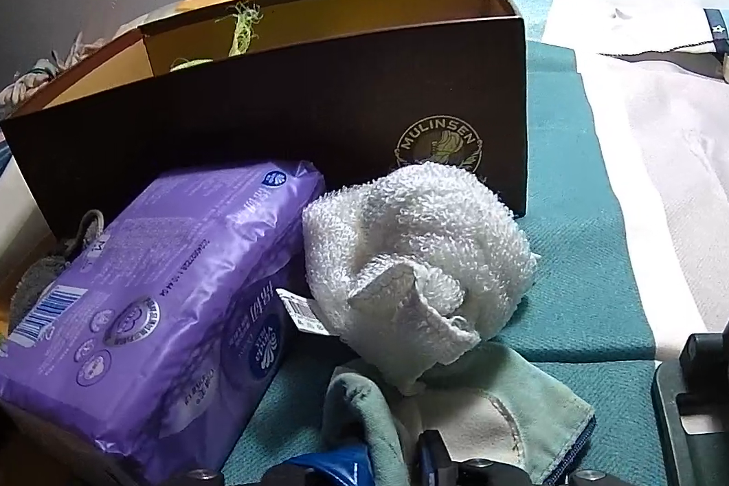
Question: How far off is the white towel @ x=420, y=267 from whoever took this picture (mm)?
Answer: 162 mm

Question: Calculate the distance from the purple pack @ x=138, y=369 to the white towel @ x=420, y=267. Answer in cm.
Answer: 9.4 cm

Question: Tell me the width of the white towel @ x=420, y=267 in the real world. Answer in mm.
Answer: 75 mm

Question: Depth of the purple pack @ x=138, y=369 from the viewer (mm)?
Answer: 142 mm

